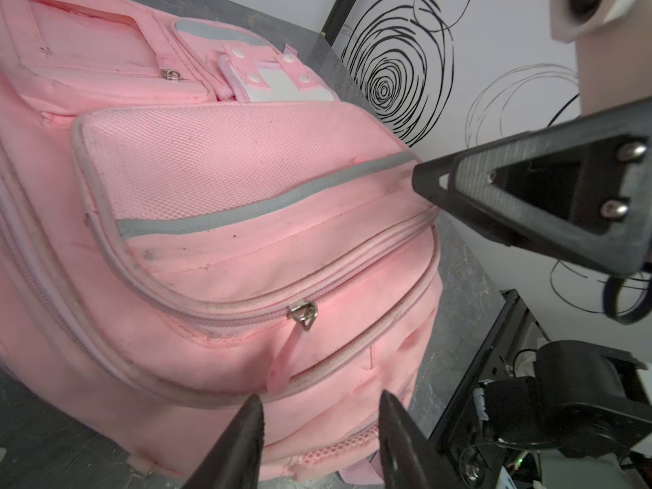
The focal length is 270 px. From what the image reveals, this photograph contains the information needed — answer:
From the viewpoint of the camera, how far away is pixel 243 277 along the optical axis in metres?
0.121

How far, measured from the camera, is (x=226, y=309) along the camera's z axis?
0.347 ft

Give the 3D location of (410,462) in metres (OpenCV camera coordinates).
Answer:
(0.020, 0.048, 0.063)

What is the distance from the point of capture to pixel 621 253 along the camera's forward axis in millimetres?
111

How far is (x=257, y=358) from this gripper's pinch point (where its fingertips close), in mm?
38

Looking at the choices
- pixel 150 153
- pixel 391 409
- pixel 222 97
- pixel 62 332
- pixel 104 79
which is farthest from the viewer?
pixel 222 97

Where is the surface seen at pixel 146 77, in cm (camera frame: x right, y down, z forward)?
(-12.6, -10.9, 19.1)

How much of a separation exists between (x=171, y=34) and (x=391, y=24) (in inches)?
21.78

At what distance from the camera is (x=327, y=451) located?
0.163 m

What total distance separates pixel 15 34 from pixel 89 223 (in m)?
0.158

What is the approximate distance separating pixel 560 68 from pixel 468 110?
14.3 cm

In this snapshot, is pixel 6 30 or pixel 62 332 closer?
pixel 62 332

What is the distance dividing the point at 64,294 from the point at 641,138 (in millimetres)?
228

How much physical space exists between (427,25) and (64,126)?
2.196 feet

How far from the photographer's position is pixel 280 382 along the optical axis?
0.116 metres

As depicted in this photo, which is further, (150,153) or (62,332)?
(150,153)

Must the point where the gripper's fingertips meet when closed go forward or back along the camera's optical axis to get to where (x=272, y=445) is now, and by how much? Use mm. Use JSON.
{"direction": "forward", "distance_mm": 44}

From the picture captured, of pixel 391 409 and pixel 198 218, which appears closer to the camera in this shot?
pixel 391 409

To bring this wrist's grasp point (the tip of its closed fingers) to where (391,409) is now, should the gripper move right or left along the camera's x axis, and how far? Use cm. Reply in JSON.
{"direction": "right", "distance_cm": 2.2}

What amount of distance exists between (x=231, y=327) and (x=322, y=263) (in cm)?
5.1

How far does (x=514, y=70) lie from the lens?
50.2cm

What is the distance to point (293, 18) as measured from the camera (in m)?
0.641

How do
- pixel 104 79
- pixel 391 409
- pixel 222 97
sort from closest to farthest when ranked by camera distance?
1. pixel 391 409
2. pixel 104 79
3. pixel 222 97

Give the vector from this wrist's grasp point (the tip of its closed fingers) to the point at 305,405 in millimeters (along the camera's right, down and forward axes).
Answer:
(-8, 23, 42)

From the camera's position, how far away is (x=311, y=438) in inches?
5.83

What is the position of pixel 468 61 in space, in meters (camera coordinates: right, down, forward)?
(0.278, -0.336, 0.545)

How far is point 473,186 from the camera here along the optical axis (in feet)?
0.396
